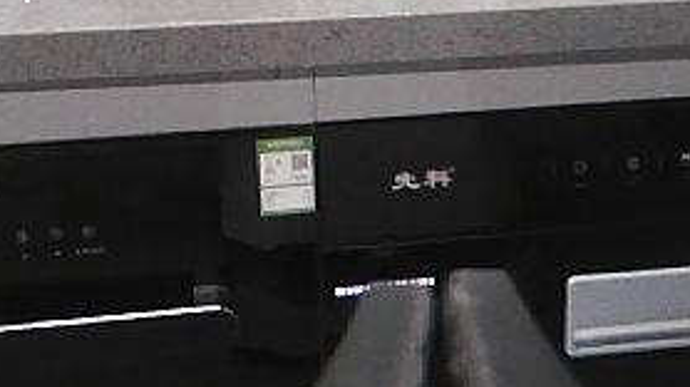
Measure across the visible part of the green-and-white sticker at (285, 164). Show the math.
True size ≈ 6.5 cm
Edge pixels: (285, 137), (285, 214)
Size in the image = 214 − 137 = 77 px
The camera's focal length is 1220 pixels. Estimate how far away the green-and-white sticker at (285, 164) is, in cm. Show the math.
Depth = focal length × true size / size in the image = 1220 × 6.5 / 77 = 103.0 cm
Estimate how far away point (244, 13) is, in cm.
96.4
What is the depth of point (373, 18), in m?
0.956
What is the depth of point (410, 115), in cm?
99.1
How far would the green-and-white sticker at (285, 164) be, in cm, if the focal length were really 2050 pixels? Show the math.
Depth = focal length × true size / size in the image = 2050 × 6.5 / 77 = 173.1 cm
